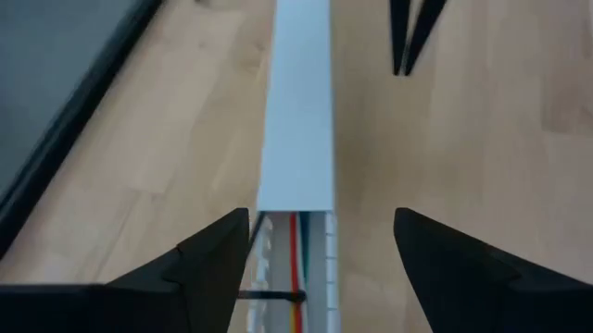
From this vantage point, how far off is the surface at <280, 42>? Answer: About 247 mm from the camera.
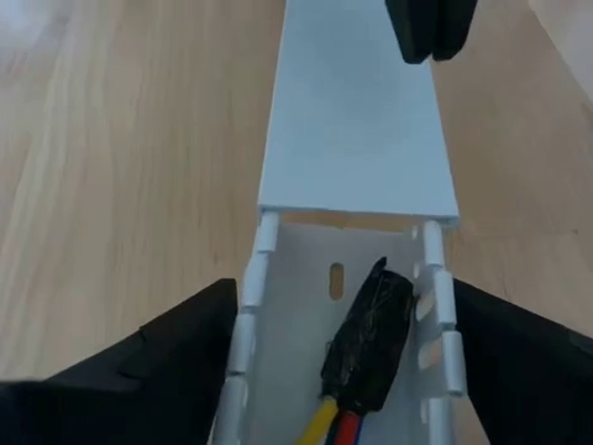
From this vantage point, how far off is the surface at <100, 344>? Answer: About 127 mm from the camera.
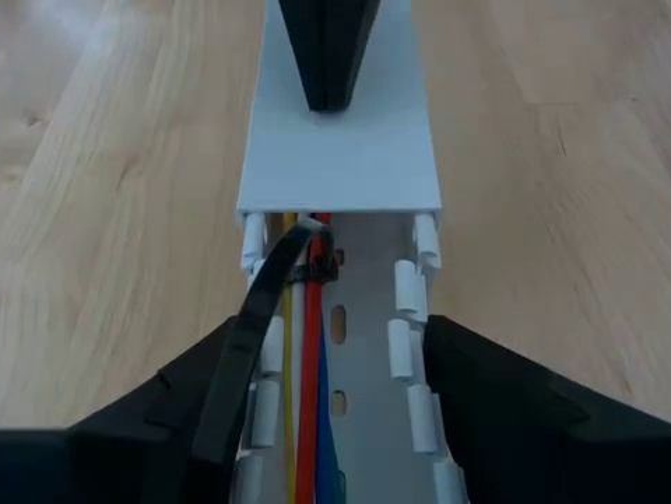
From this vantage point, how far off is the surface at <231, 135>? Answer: About 192 mm from the camera.
